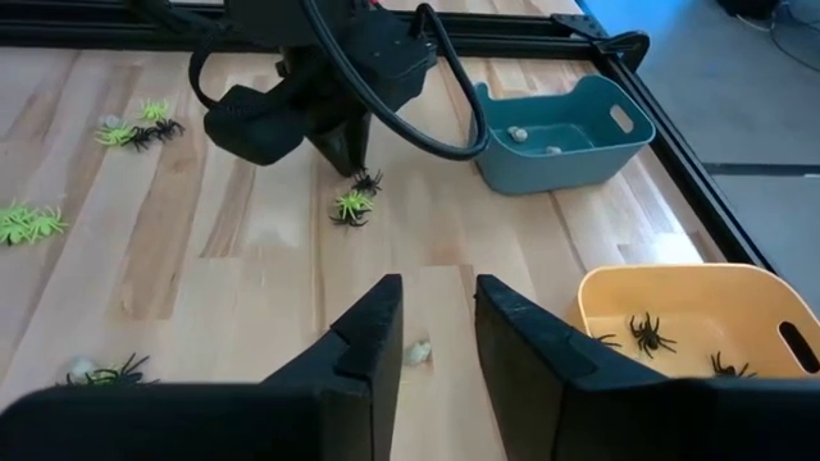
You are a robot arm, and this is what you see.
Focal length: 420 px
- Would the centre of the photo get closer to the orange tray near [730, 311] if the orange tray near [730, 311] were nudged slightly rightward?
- No.
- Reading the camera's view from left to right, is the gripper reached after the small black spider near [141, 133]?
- Yes.
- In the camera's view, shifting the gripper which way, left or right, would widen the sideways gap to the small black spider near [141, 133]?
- Right.
